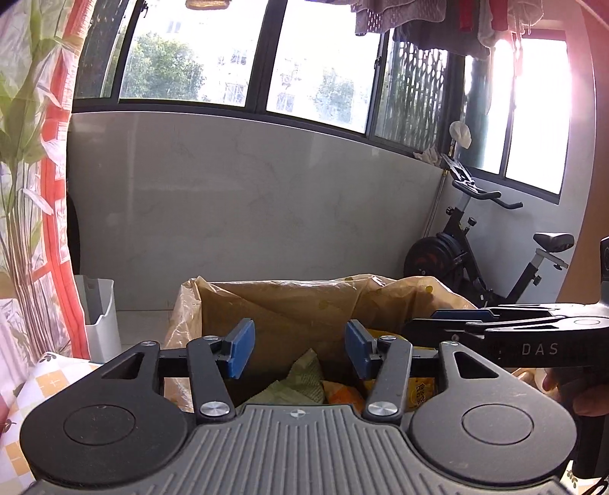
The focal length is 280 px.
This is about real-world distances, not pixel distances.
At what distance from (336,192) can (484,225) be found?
0.992m

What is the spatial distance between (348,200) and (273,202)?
44.9 centimetres

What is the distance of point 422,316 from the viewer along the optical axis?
1.092 ft

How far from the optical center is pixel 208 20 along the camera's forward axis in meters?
1.013

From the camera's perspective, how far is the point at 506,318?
183 millimetres

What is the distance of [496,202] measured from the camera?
1.436m

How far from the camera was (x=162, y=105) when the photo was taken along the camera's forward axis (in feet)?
3.577

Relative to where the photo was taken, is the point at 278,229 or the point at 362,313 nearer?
the point at 362,313

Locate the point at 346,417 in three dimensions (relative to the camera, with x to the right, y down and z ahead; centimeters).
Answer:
(1.1, 3.7, 5.8)

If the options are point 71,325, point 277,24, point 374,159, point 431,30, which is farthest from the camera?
point 374,159

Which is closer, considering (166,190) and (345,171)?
(166,190)

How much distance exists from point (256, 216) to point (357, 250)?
695 millimetres

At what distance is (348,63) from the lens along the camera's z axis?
1405 mm

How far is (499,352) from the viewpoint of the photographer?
0.109 metres

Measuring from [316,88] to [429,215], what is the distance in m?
1.169

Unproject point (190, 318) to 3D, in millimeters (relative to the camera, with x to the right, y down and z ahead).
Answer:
(-79, 45, 196)

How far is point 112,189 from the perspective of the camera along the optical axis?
1053mm
